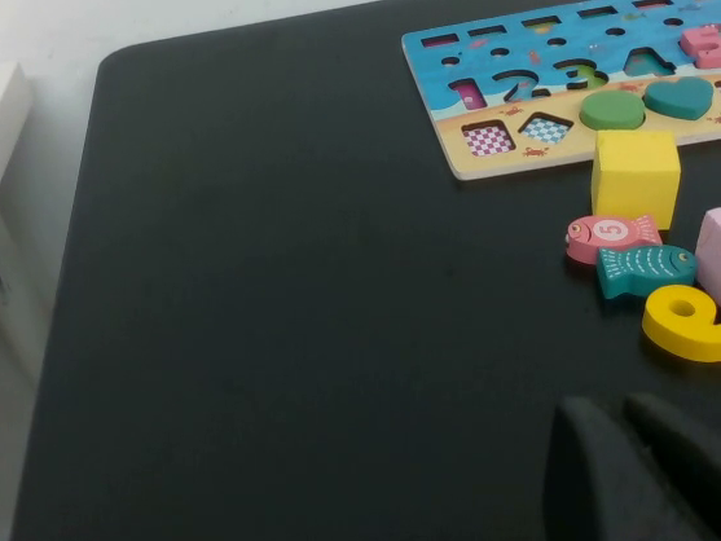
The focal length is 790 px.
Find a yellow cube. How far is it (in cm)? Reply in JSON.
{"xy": [636, 174], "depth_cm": 37.0}
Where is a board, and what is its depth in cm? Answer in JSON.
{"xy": [504, 83], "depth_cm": 50.2}
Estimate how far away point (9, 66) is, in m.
0.60
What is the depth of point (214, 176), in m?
0.47
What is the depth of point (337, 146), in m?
0.48
